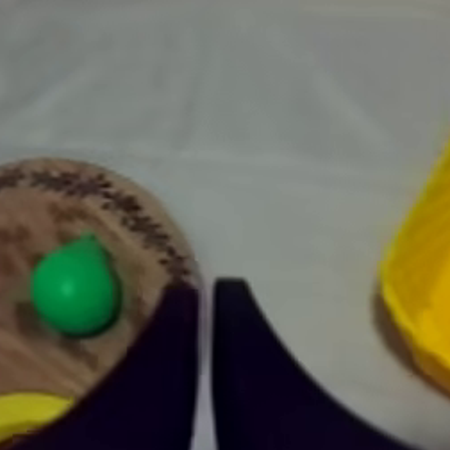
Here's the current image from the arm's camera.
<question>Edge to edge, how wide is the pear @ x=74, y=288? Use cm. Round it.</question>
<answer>6 cm or so.</answer>
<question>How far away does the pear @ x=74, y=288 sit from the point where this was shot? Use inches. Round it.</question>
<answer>Estimated at 19 in.</answer>
